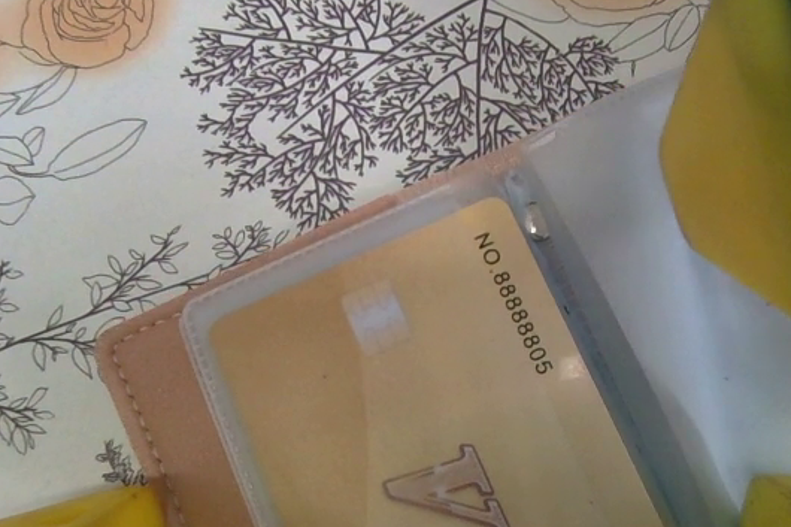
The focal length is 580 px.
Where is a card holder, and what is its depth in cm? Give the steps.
Location: (238, 453)
Edge pixels: (148, 475), (643, 378)
Size in pixels = √((643 - 148)² + (475 - 378)²) = 504 px
Physical size ≈ 8.4 cm
Depth = focal length · physical size / size in pixels = 580 · 8.4 / 504 = 9.7 cm
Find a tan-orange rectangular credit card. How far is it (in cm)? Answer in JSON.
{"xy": [451, 502], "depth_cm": 9.0}
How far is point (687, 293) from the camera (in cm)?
9.8
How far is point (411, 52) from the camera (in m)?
0.11
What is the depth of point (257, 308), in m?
0.10
